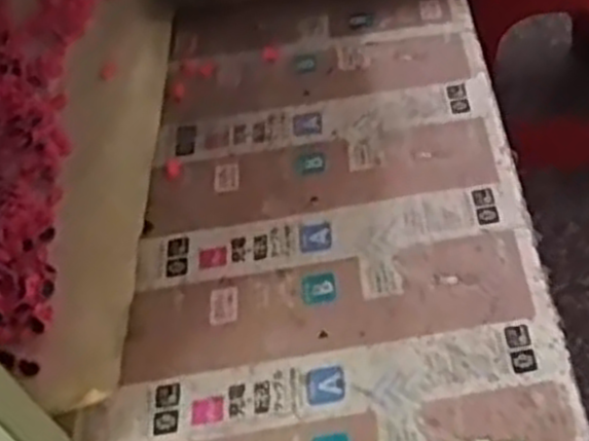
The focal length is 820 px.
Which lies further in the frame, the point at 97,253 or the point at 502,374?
the point at 97,253

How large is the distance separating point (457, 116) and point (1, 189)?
0.976 ft

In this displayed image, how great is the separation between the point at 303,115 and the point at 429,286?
0.167 m

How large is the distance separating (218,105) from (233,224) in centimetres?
10.6

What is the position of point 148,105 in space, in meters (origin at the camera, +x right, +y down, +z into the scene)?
(-0.102, -0.083, 0.598)

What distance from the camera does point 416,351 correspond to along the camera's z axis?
1.503 ft

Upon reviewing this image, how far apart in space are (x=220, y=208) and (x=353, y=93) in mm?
129

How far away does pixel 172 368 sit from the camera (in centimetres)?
48.5

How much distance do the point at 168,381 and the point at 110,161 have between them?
16.5 centimetres

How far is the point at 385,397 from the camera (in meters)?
0.446

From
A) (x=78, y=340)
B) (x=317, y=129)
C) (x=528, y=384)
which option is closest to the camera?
(x=528, y=384)

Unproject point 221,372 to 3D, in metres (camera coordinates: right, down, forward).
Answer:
(-0.038, 0.081, 0.475)

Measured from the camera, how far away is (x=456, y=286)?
1.563 ft

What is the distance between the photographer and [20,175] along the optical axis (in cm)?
56.4

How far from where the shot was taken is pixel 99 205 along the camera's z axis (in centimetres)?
55.1

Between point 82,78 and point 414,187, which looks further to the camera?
point 82,78

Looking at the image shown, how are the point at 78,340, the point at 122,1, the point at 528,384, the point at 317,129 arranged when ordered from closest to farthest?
1. the point at 528,384
2. the point at 78,340
3. the point at 317,129
4. the point at 122,1

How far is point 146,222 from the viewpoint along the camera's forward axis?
0.544 metres

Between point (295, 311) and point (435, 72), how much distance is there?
0.701 ft

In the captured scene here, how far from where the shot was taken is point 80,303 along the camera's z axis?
0.508 m

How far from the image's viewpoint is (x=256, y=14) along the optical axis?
659mm

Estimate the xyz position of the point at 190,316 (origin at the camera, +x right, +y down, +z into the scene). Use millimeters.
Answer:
(-58, 53, 503)

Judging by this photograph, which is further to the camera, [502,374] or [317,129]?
[317,129]
